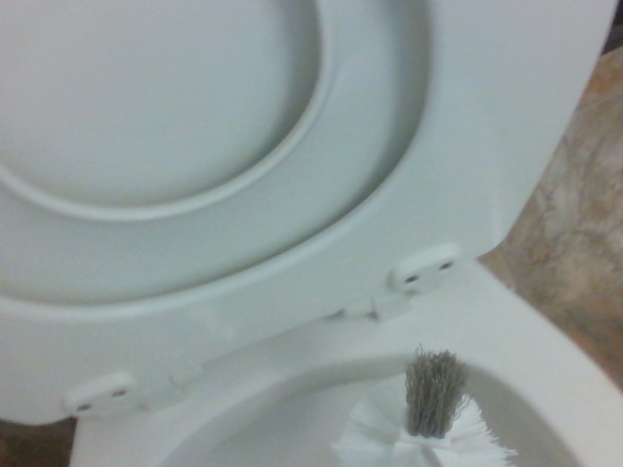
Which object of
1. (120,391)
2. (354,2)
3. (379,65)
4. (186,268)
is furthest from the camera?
(120,391)

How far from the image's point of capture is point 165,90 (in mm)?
352

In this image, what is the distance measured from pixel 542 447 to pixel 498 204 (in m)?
0.150

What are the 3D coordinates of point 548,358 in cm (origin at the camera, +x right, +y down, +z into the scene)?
(13.2, 7.0, 49.8)

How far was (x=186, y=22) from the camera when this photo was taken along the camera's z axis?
12.96 inches

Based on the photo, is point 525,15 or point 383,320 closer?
point 525,15

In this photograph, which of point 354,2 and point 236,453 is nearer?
point 354,2

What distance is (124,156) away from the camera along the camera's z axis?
0.373 metres

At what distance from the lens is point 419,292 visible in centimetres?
50.2

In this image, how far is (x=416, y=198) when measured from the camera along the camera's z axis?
425 mm

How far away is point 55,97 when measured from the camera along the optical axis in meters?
0.340

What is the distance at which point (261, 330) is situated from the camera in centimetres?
48.2

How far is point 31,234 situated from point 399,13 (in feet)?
0.594

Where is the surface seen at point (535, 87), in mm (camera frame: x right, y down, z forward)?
(95, -62, 382)

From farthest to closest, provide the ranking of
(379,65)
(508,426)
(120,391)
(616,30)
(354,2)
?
(616,30), (508,426), (120,391), (379,65), (354,2)

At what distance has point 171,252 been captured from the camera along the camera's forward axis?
16.66 inches

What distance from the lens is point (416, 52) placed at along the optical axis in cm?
35.3

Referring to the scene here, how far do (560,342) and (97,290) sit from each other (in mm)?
255

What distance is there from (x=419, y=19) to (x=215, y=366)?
265 mm

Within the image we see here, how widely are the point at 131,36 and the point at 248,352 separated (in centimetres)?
24.6

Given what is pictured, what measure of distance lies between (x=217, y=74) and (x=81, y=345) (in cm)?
16.6

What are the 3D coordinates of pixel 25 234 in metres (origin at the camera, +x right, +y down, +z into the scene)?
(-0.122, 0.001, 0.384)

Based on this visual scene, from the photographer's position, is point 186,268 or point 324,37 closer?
point 324,37
